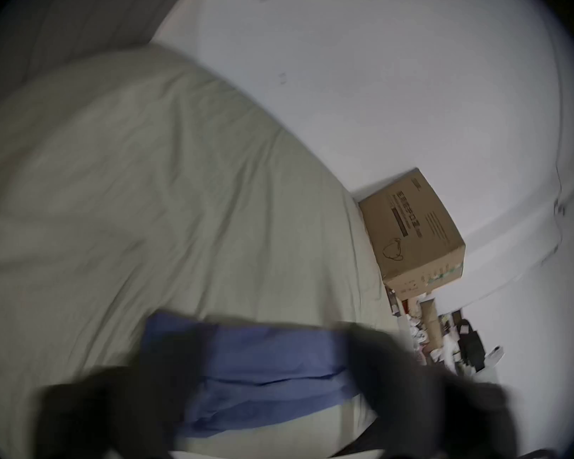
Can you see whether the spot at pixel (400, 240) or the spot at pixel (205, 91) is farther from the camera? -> the spot at pixel (400, 240)
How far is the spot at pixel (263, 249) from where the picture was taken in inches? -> 12.9 inches
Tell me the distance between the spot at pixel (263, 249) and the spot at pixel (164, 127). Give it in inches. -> 10.6 inches
